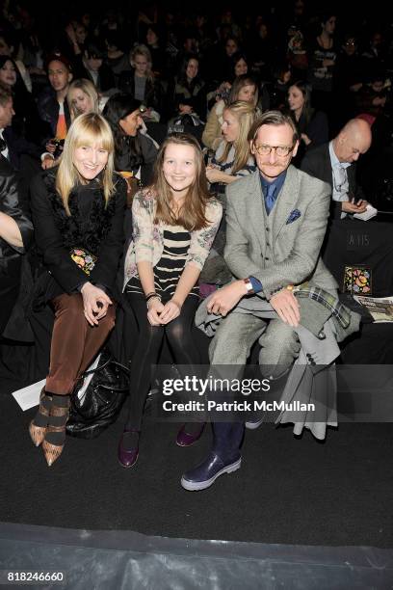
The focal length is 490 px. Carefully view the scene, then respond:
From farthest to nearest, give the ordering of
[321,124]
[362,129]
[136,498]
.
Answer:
[321,124]
[362,129]
[136,498]

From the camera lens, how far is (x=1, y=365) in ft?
9.24

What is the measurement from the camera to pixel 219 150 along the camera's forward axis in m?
3.62

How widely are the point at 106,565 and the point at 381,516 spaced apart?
1.12 metres

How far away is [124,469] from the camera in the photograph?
2.20 m

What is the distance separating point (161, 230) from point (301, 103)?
295 cm

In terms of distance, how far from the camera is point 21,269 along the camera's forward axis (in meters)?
2.54

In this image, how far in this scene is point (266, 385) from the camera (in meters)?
2.37

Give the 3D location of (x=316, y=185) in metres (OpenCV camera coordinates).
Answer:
(0.56, -0.51, 2.29)

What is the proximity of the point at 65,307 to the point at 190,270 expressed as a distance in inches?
24.5

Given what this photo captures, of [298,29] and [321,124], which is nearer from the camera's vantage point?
[321,124]

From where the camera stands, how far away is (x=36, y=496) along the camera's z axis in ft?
6.59

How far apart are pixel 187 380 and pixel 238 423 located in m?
0.36

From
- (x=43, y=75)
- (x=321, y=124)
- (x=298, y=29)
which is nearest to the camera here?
(x=321, y=124)

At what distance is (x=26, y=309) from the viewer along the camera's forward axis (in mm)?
2539

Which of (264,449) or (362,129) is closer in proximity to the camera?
(264,449)

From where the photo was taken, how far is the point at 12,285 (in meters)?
2.45

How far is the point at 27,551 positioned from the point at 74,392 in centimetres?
77

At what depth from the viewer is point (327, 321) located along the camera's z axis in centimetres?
223

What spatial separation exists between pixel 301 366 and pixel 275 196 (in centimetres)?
82

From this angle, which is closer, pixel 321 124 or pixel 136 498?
pixel 136 498

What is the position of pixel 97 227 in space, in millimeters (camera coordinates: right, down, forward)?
(-502, -345, 2477)

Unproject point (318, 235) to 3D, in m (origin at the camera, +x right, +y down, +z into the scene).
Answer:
(0.58, -0.28, 2.31)
